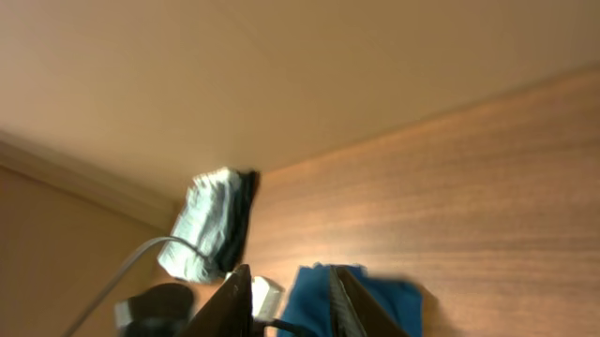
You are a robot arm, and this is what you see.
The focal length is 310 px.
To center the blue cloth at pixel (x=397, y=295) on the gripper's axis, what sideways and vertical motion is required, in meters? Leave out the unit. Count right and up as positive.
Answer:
(0.13, -0.25)
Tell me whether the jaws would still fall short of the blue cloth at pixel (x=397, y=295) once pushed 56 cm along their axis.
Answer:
no
